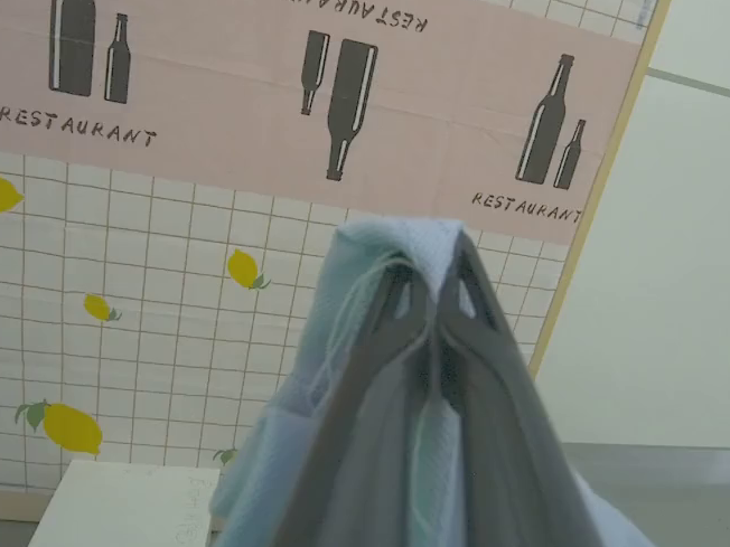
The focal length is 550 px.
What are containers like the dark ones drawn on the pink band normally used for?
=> Bottles like those are normally used for holding drinks.
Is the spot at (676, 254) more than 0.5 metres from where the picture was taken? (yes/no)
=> Yes
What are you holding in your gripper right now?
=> A pale blue cloth
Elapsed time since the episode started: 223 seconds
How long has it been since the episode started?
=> 223 seconds
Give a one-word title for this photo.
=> Grasp
